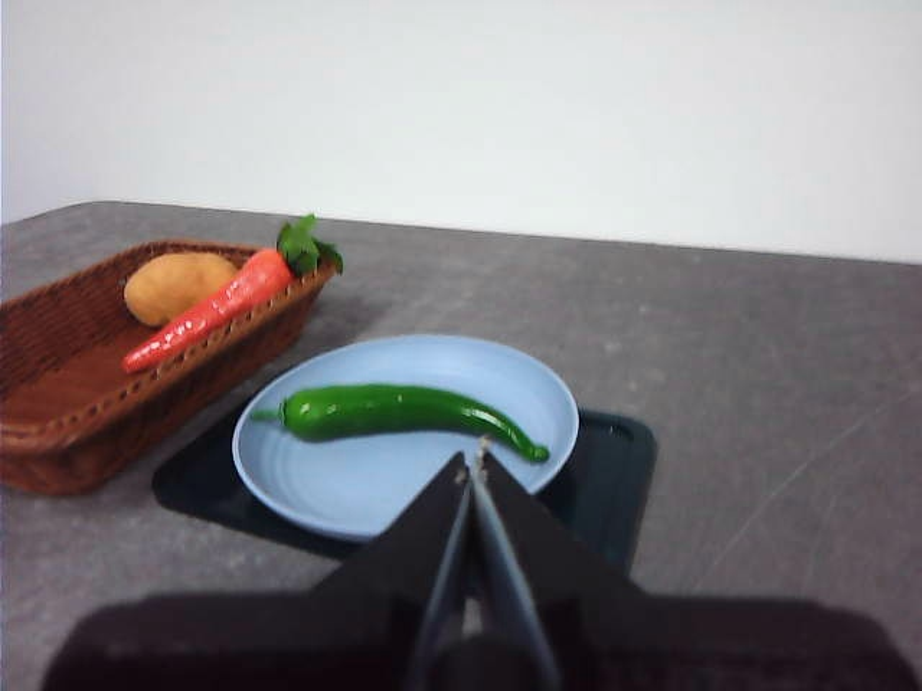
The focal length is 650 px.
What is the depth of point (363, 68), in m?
0.779
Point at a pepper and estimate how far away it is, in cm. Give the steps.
Pixel: (324, 413)
Endpoints: (279, 405), (519, 427)
Apparent size = √((519 - 279)² + (427 - 405)²) = 241 px
Actual size ≈ 14.7 cm
Depth = focal length · actual size / apparent size = 650 · 14.7 / 241 = 39.6 cm
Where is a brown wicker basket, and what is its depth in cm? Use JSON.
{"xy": [81, 416], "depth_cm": 33.1}
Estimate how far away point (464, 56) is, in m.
0.735
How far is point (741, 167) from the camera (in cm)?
68.9
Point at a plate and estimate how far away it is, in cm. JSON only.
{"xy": [340, 488], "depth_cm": 36.7}
